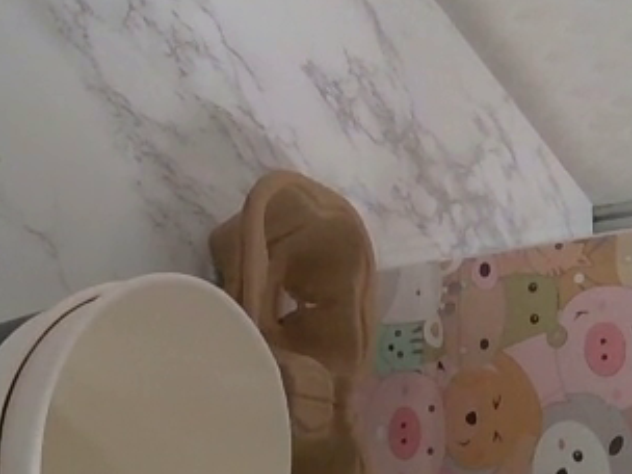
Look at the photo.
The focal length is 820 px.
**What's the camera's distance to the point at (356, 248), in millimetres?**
433 millimetres.

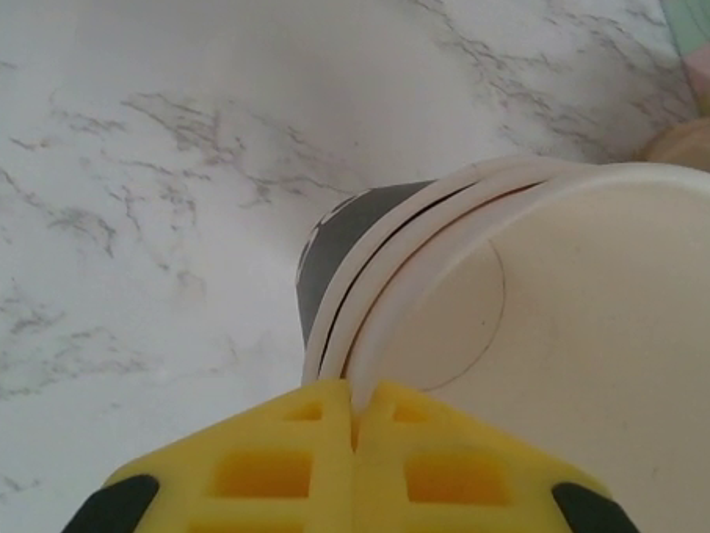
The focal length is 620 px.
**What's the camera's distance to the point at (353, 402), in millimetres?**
84 millimetres.

